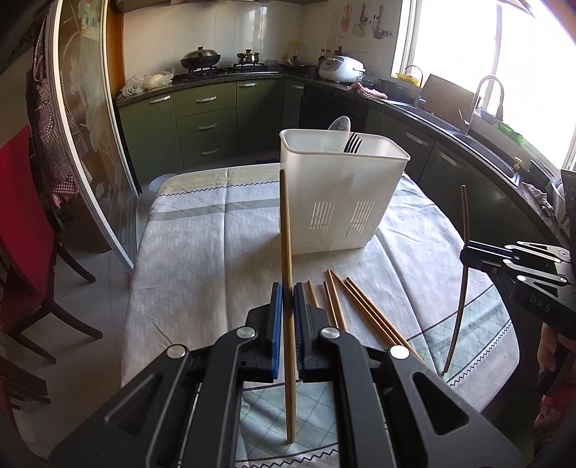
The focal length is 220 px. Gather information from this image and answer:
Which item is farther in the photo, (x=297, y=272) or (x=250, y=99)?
(x=250, y=99)

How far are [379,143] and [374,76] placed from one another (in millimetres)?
1636

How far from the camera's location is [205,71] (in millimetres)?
1315

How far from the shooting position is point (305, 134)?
0.235 m

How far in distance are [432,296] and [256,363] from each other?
307mm

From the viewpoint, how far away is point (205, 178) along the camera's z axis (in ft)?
1.417

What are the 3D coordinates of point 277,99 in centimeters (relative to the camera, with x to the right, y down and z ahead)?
(-7.4, -110.4, 154.7)

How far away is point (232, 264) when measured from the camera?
0.293m

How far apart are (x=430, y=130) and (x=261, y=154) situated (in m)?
1.475

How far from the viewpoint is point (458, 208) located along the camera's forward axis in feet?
2.349

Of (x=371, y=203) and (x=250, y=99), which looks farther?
(x=250, y=99)

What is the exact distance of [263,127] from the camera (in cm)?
169.3

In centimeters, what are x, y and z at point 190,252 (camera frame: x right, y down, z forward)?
(-13.8, 2.4, 30.1)

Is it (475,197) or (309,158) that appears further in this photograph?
(475,197)

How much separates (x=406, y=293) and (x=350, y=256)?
0.101 metres

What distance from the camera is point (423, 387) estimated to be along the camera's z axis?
48 millimetres

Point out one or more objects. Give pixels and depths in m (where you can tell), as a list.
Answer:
- brown chopstick (286, 223): 0.143 m
- pale patterned cloth (201, 252): 0.303 m
- fork (352, 143): 0.227 m
- spoon (340, 131): 0.233 m
- white utensil holder (342, 194): 0.238 m
- sink (489, 152)

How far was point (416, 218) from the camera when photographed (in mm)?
390
